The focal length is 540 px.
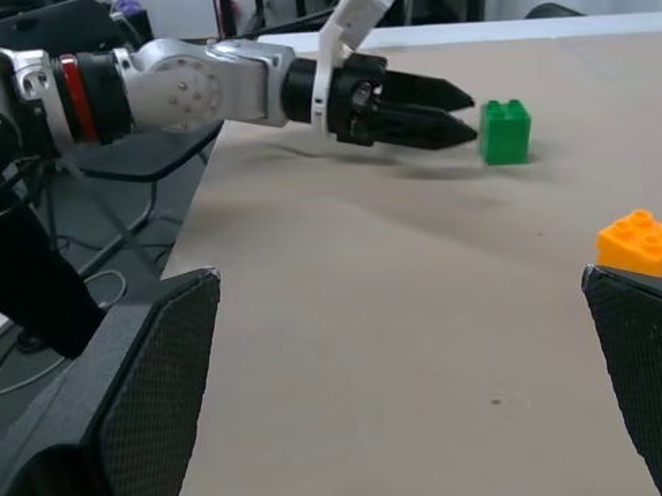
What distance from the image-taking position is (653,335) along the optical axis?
7.9 cm

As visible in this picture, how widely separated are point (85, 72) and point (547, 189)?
12.80 inches

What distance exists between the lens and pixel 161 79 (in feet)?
1.23

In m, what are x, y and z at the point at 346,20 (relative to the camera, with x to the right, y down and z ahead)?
(0.012, -0.169, 0.389)

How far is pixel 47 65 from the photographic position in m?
0.35

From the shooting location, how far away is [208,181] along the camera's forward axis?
0.41 metres

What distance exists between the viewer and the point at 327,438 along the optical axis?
0.21 m

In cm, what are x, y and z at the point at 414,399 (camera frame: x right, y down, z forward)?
(3.5, 6.4, 22.7)

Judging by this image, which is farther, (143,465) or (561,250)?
(561,250)

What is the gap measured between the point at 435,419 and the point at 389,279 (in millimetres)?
92

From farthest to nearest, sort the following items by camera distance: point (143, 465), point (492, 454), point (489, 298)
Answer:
point (489, 298), point (492, 454), point (143, 465)

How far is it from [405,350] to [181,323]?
180 millimetres

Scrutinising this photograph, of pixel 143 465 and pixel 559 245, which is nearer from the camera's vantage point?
pixel 143 465

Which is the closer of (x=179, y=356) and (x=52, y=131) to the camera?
(x=179, y=356)

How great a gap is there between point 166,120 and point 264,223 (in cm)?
11.7

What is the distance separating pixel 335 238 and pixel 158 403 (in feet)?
0.85

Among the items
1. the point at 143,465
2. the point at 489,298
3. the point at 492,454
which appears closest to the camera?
the point at 143,465

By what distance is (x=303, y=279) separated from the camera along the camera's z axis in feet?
0.98

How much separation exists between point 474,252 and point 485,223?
3.3cm

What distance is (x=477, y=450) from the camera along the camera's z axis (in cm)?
20.4

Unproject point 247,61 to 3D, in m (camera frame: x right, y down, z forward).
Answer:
(-0.062, -0.140, 0.395)

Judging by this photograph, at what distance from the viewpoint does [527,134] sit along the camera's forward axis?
38.1 centimetres

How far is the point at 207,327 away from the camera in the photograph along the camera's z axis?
0.10 metres
